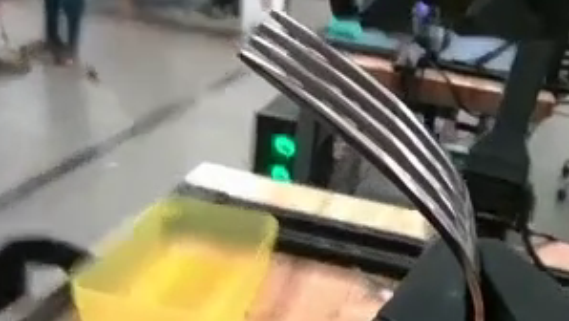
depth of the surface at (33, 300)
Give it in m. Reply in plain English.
Looking through the camera, the surface at (33, 300) is about 0.605m away.
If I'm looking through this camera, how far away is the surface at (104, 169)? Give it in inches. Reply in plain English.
The range from the camera to the surface at (104, 169) is 115.7in.
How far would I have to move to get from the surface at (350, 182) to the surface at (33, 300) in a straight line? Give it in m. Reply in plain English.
The surface at (33, 300) lies at a distance from the surface at (350, 182) of about 2.040m.
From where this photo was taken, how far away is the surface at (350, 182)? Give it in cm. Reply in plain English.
From where the picture was taken, the surface at (350, 182) is about 258.2cm away.
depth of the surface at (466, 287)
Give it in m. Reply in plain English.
Looking through the camera, the surface at (466, 287) is about 0.082m away.
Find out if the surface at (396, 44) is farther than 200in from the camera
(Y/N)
N.
